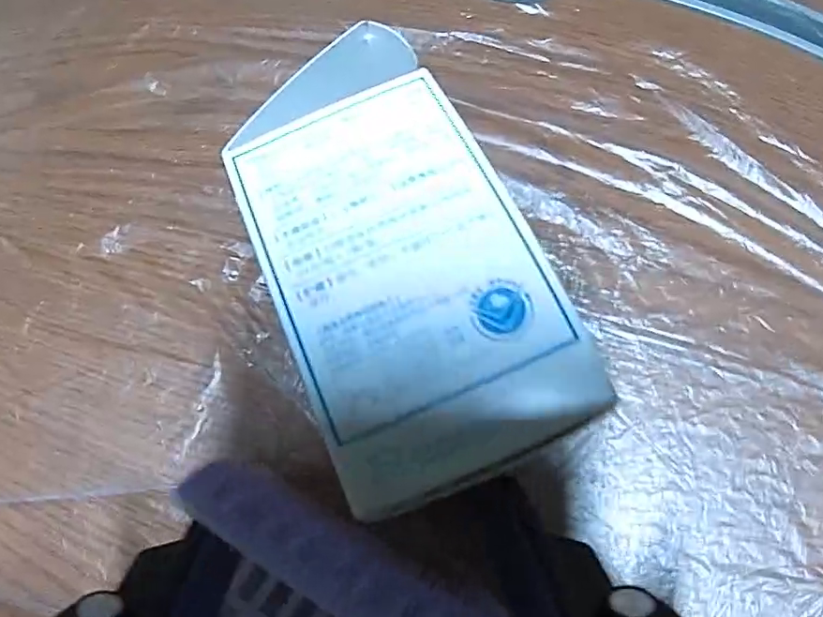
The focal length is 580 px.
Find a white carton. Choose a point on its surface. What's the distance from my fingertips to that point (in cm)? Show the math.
Where the fingertips would meet: pixel (372, 521), depth: about 12.9 cm
White carton: pixel (443, 350), depth: about 10.2 cm
Ahead = object depth - fingertip depth = 10.2 - 12.9 = -2.7 cm
Right of the fingertips: about 1.2 cm
Down from the fingertips: about -3.9 cm
Straight-line distance = sqrt(ahead^2 + right^2 + down^2) = sqrt((-2.7)^2 + 1.2^2 + (-3.9)^2) = 4.9 cm
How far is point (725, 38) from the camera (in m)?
0.156
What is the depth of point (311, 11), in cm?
18.7
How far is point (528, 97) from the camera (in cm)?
16.2
